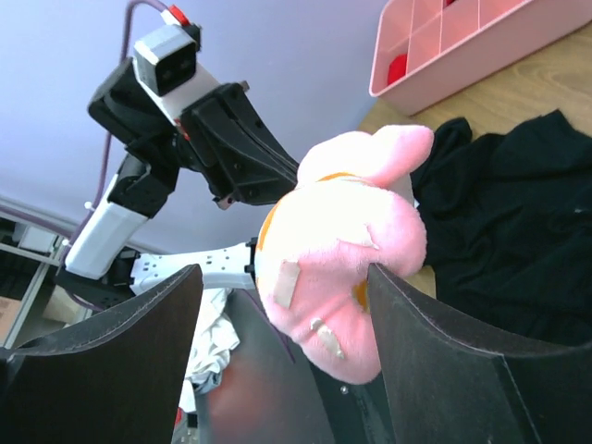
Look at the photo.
How far and in which direction is the pale pink stuffed toy from the gripper's fingertips? Give it as x, y, z in cm using camera axes x right, y down, z forward. (2.5, -2.0, 0.4)
